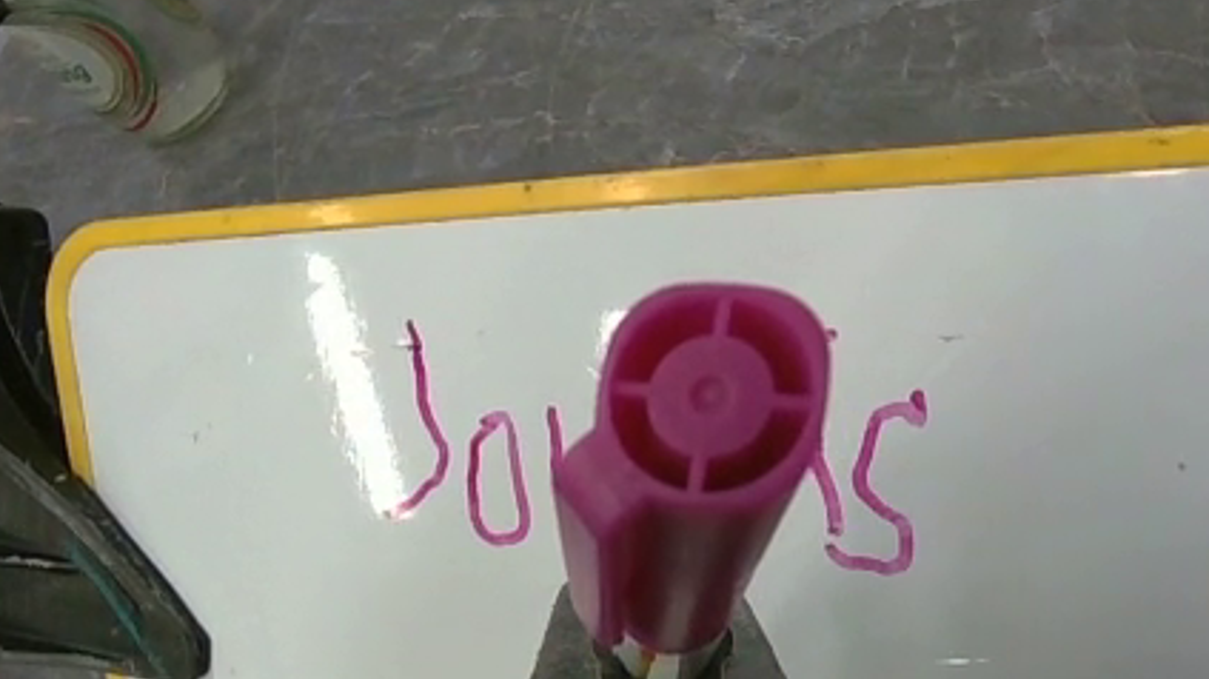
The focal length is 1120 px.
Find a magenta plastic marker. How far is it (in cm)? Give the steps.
Pixel: (691, 463)
Endpoints: (593, 425), (784, 507)
Apparent size = sqrt((784 - 593)**2 + (507 - 425)**2) = 208 px
Real size ~ 1.2 cm
Depth = focal length * real size / apparent size = 1120 * 1.2 / 208 = 6.5 cm
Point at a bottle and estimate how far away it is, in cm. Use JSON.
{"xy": [126, 44], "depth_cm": 45.9}
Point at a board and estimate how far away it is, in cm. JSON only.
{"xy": [1196, 520], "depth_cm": 16.7}
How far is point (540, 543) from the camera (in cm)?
21.2
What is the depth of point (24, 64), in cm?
58.6
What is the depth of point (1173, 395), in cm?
16.5
